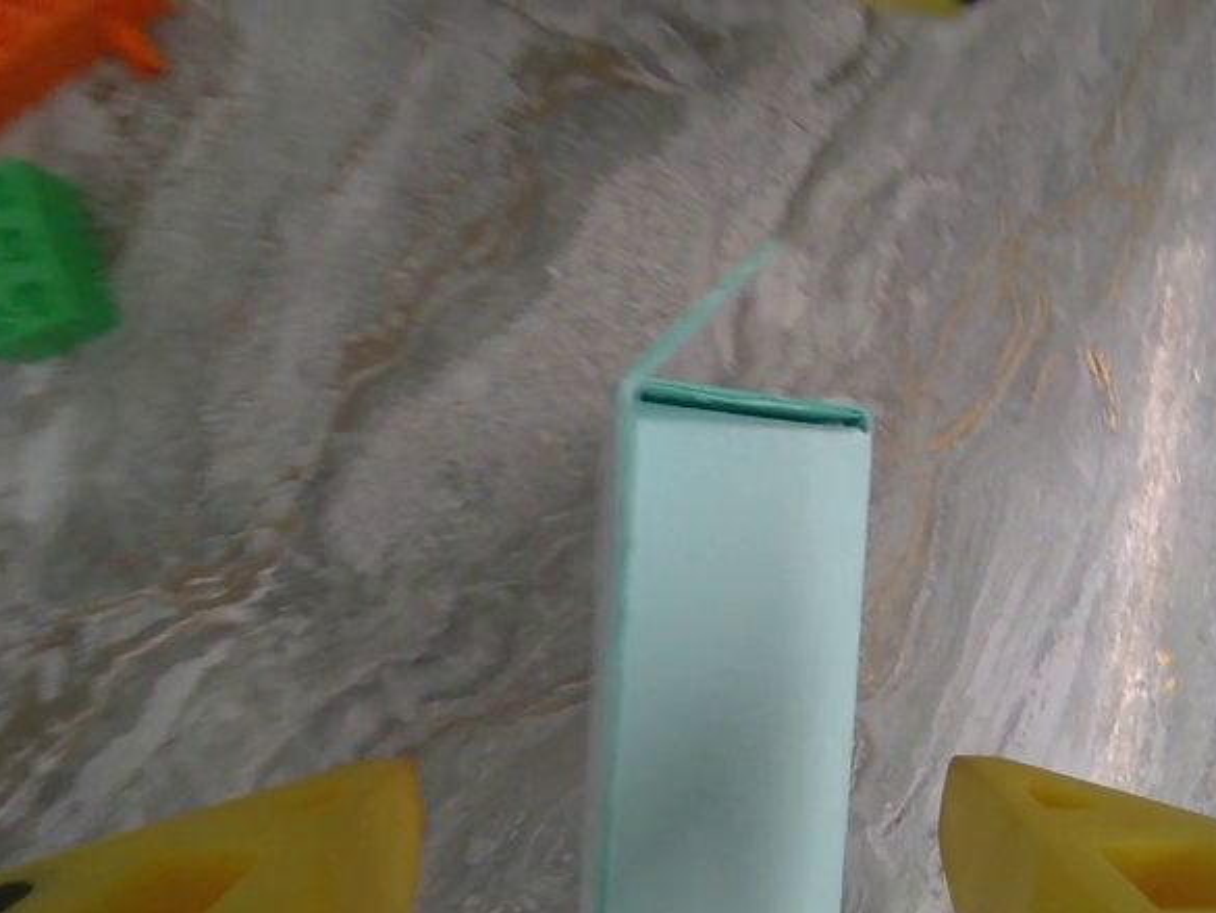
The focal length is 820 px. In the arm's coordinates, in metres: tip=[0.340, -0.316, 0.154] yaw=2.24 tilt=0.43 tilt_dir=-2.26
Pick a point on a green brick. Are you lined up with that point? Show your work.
Green brick: at (55, 302)
Spot straight below the gripper: (696, 731)
Error right in the image: about -0.186 m
Error up in the image: about 0.087 m
Image right, in the arm's axes = (cos(yaw), sin(yaw)) = (cos(2.24), sin(2.24)) = (-0.620, 0.784)
Image up, in the arm's axes = (-sin(yaw), cos(yaw)) = (-0.784, -0.620)
Move = error right * image right + error up * image up = -0.186 * (-0.620, 0.784) + 0.087 * (-0.784, -0.620) = (0.047, -0.200) m
Target = tip + move = (0.340, -0.316) + (0.047, -0.200) = (0.387, -0.516) m
Length of the move = sqrt(0.047^2 + (-0.200)^2) = 0.205 m
Lined up (within 0.02 m)? 0.205 >= 0.02, so no
